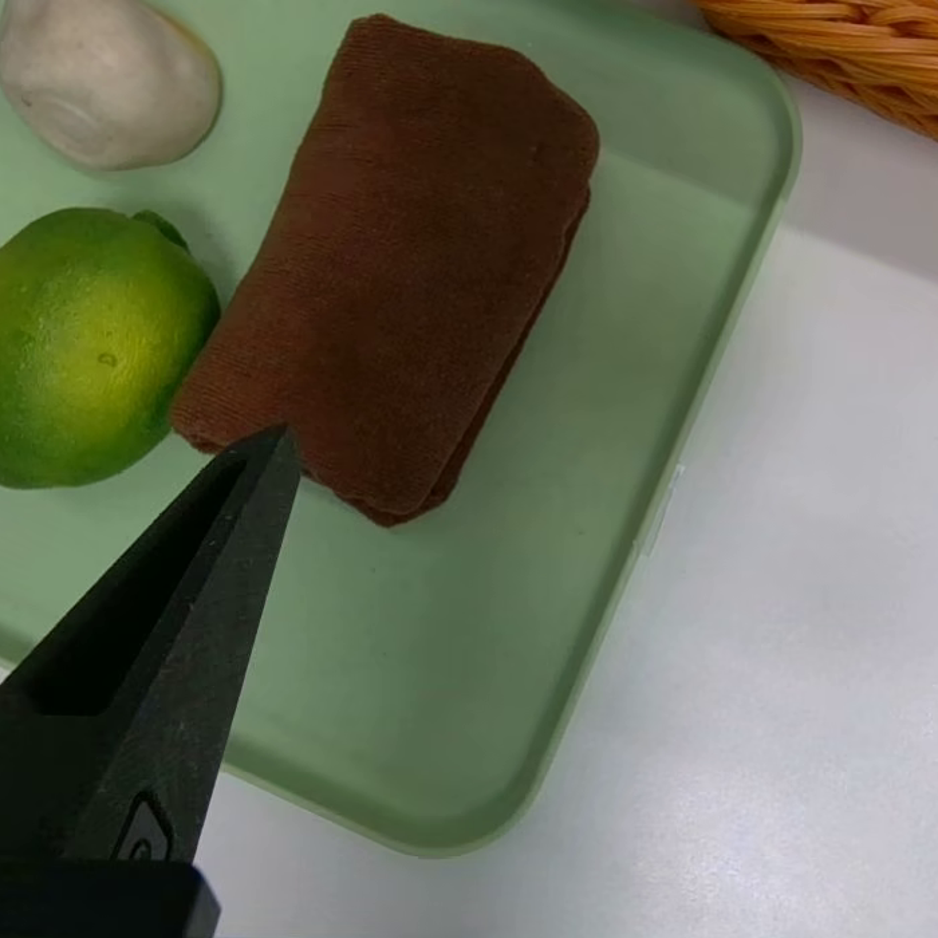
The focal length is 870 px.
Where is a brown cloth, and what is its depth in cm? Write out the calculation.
Location: (365, 343)
Endpoints: (276, 212), (528, 330)
Span in pixels = √((528 − 276)² + (330 − 212)²) = 278 px
True span ≈ 7.7 cm
Depth = focal length × true span ÷ span in pixels = 870 × 7.7 ÷ 278 = 24.1 cm
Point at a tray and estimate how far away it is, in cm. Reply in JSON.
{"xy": [436, 618], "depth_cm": 27.5}
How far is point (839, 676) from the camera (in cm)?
27.0
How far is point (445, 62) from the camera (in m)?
0.237
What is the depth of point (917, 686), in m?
0.269
